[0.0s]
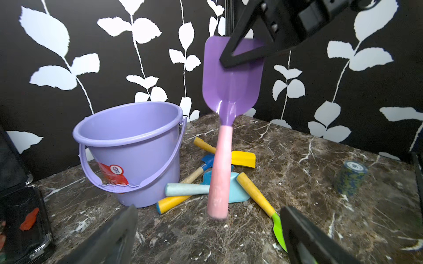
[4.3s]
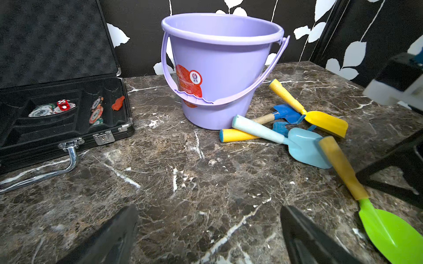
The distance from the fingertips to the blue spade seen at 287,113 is 13.8 in.
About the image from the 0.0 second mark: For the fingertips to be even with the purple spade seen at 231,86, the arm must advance 4.9 in.
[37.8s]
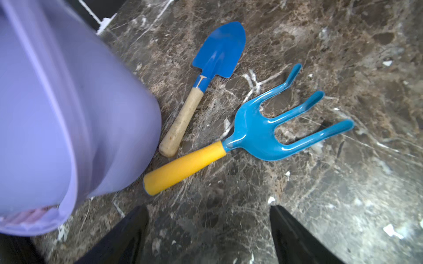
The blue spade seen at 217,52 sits 7.5 in from the gripper's fingertips.
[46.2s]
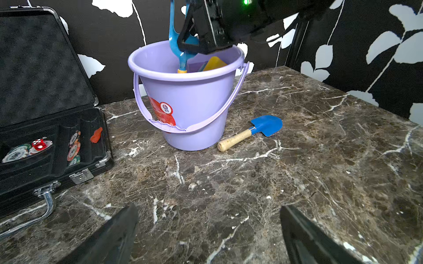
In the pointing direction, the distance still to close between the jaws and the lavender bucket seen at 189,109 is 6.7 in.
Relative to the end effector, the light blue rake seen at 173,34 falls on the left.
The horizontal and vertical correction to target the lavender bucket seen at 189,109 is 1.2 in left and 0.1 in up.
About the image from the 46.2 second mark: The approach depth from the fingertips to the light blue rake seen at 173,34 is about 8.8 in.
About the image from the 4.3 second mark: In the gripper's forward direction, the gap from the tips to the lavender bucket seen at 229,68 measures 6.8 in.
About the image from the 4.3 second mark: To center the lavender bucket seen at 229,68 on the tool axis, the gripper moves 1.3 in right and 2.4 in up.
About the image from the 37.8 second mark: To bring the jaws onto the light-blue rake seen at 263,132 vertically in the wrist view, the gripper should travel 0.4 in up.
